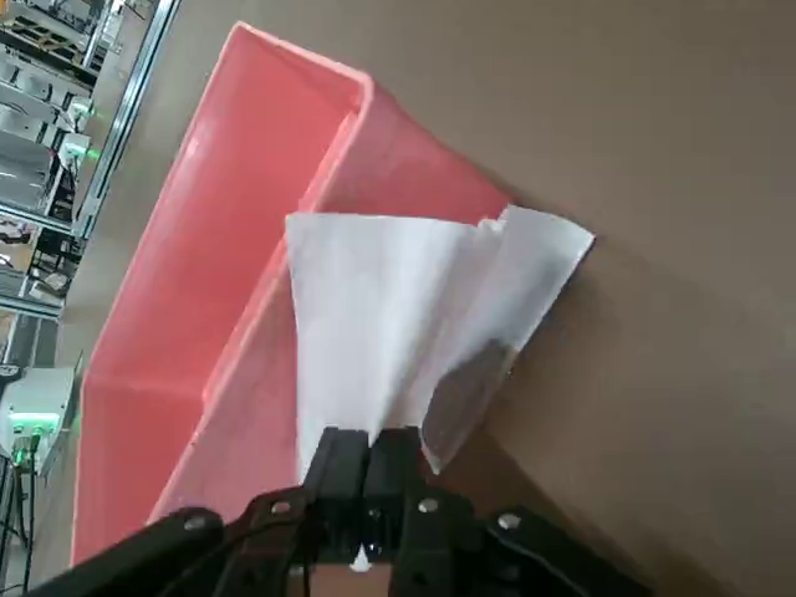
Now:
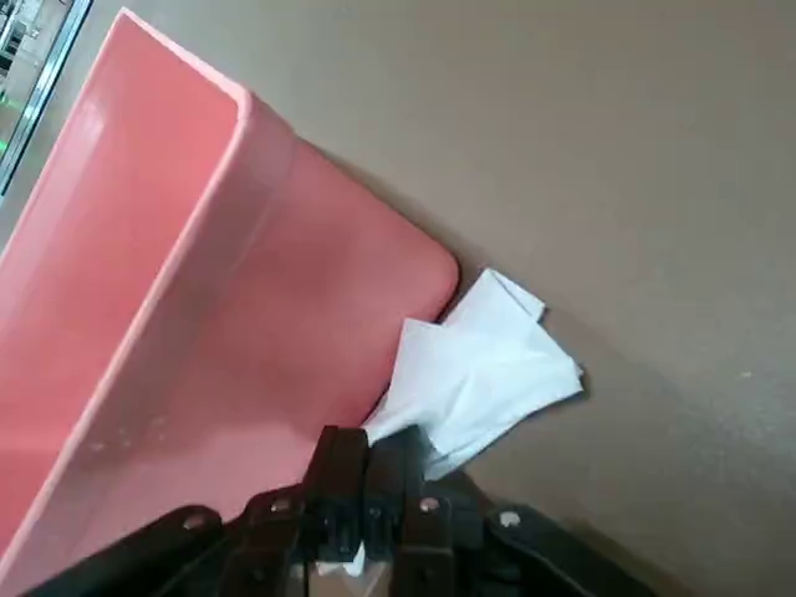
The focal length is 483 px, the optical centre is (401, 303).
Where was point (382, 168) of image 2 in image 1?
[452, 143]
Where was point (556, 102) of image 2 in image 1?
[598, 76]
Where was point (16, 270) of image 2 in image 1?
[154, 244]
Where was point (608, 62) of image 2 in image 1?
[642, 40]
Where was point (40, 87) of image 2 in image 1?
[126, 98]
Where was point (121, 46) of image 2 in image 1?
[237, 56]
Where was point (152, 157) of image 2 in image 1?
[256, 146]
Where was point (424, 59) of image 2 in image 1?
[486, 47]
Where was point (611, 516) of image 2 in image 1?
[641, 389]
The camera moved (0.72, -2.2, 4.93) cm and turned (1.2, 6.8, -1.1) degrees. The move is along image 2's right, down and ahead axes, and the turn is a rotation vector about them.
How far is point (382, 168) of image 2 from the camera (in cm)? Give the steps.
Same point in image 1: (452, 143)
Lens distortion: small
With the camera's turn undone = (452, 143) rotated by (-1.2, -6.8, 1.1) degrees = (397, 155)
Disparity in x = 397 - 382 = 15 px
Pixels from centre = 397 - 401 = -4 px
Depth = (focal length * move right - pixels from centre * move ahead) / disparity = (483 * 0.72 - (-4) * 4.93) / 15 = (347.76 - (-19.72)) / 15 = 367.48 / 15 = 24.5 cm
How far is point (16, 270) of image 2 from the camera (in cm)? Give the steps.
Same point in image 1: (154, 244)
Lens distortion: small
With the camera's turn undone = (154, 244) rotated by (-1.2, -6.8, 1.1) degrees = (79, 245)
Disparity in x = 79 - 16 = 63 px
Pixels from centre = 79 - 401 = -322 px
Depth = (focal length * move right - pixels from centre * move ahead) / disparity = (483 * 0.72 - (-322) * 4.93) / 63 = (347.76 - (-1587.46)) / 63 = 1935.22 / 63 = 30.7 cm
